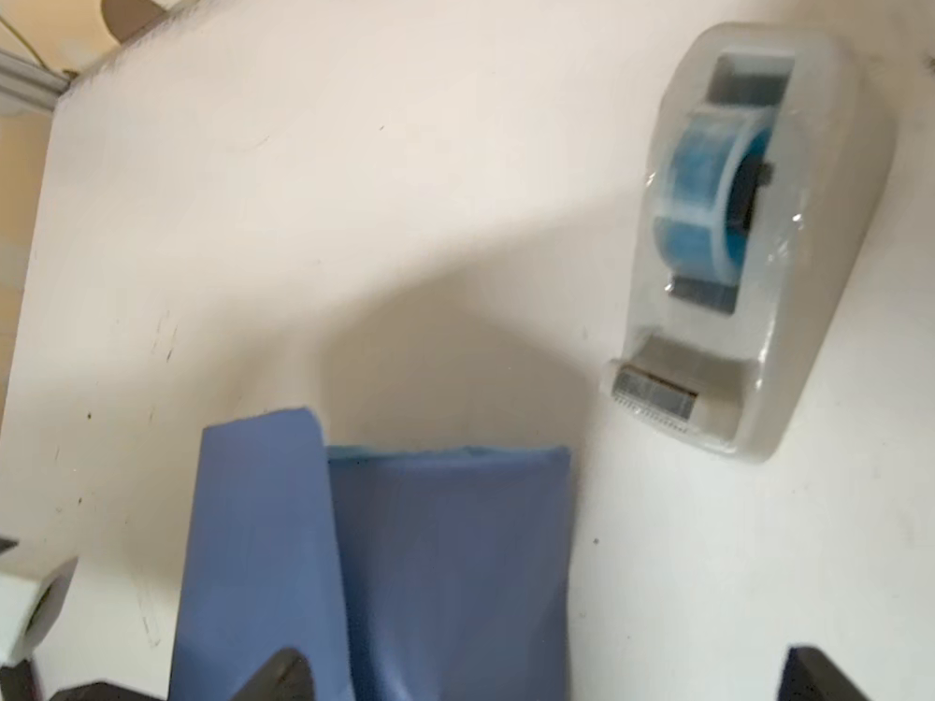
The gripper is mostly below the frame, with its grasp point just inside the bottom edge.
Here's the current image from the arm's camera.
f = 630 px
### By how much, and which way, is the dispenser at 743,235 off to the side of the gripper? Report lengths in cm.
5.5 cm to the right

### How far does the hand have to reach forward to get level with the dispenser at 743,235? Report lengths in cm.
10.1 cm

